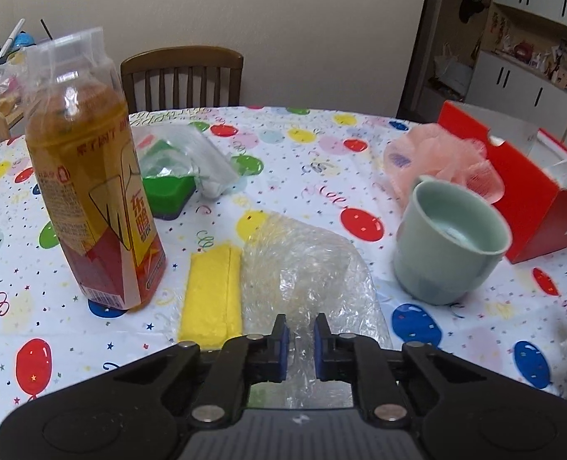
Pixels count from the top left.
- Which one is more distant from the lens: point 189,50 or point 362,248? Return JSON.
- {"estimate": "point 189,50"}
- How long would a straight line from point 189,50 to point 550,291 be (inches)? Return JSON.
- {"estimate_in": 45.7}
- distance from camera to point 504,42 (inches)? Return JSON.
- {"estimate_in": 69.3}
- Depth estimate for point 220,113, please. Use inches. Return JSON.
- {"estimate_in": 19.6}
- Does the camera see point 80,244 from a shorter distance than point 480,44? Return JSON.
- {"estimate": true}
